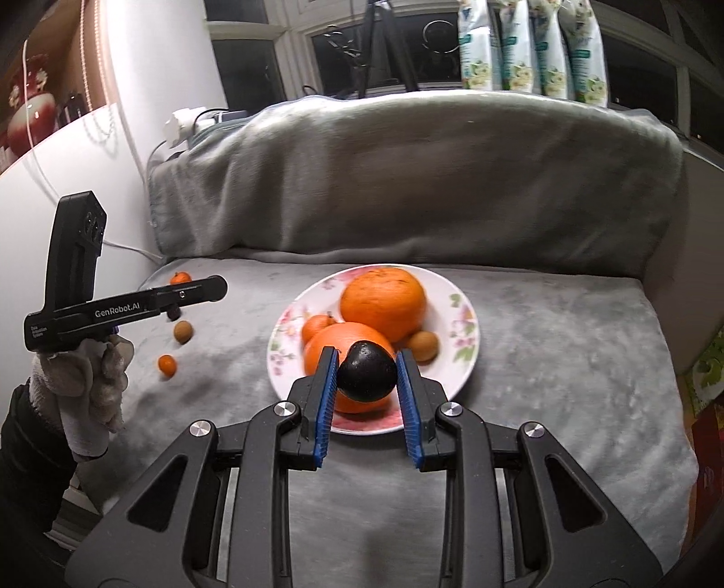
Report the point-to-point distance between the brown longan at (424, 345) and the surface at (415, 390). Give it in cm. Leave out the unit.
13.1

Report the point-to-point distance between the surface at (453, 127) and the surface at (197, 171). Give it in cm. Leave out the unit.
34.5

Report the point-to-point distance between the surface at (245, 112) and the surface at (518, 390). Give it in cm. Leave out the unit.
53.9

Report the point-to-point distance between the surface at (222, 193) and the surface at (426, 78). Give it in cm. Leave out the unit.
146.3

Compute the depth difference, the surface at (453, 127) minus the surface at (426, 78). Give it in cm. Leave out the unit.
-99.7

